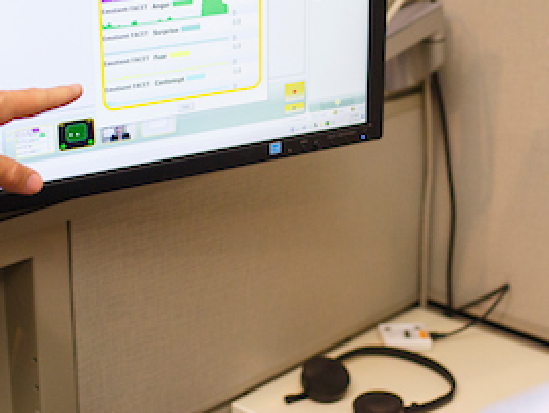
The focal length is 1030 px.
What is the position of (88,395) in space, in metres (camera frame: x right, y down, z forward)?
(-0.20, 0.20, 1.12)

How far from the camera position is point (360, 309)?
1.41 metres

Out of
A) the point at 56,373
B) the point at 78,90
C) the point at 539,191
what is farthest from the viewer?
the point at 539,191

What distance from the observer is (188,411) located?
1222 millimetres

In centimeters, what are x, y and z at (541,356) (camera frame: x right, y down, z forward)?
(35, 20, 136)

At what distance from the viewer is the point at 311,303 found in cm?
133

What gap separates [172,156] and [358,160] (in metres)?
0.38

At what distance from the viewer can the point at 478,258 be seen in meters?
1.43

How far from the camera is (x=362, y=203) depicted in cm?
136

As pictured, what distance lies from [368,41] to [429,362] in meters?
0.44

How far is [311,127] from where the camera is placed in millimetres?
1103

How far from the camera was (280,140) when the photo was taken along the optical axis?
3.55 ft

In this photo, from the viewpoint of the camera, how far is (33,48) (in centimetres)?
88

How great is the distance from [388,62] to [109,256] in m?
0.44

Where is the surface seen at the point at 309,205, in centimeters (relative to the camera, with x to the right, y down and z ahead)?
(4, 0, 128)

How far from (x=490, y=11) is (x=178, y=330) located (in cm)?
57

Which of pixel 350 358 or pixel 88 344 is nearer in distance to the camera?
pixel 88 344

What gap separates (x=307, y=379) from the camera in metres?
1.26

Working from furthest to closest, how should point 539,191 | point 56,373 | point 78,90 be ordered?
point 539,191 > point 56,373 > point 78,90

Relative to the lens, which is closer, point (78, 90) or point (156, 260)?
point (78, 90)

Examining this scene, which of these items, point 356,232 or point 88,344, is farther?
point 356,232

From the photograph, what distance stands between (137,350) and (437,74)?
0.57 metres

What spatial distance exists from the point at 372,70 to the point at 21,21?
0.41 m
